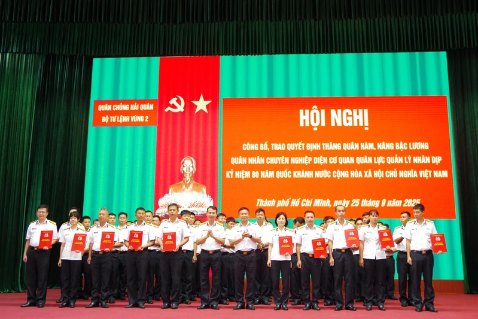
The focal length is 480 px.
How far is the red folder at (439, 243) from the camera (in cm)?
780.0
